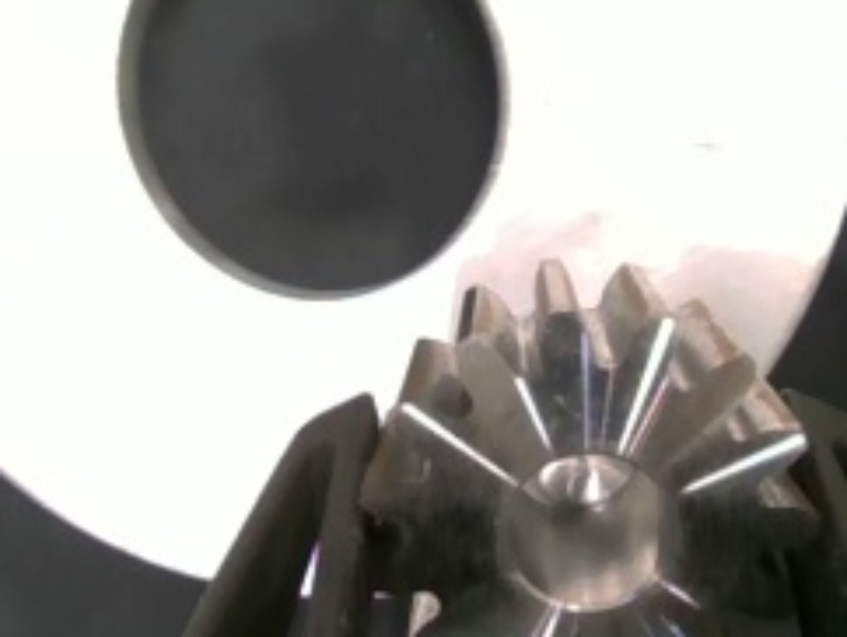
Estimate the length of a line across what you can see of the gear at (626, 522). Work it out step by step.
Actual size ~ 3.7 cm
Opposite edges: (401, 407), (757, 589)
Size in the image = sqrt((757 - 401)**2 + (589 - 407)**2) = 400 px
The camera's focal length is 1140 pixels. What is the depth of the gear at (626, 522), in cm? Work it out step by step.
Depth = focal length * actual size / size in the image = 1140 * 3.7 / 400 = 10.5 cm
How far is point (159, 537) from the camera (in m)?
0.166
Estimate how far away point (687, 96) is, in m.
0.140
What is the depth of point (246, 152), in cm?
15.4
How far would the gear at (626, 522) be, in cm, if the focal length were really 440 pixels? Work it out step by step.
Depth = focal length * actual size / size in the image = 440 * 3.7 / 400 = 4.1 cm
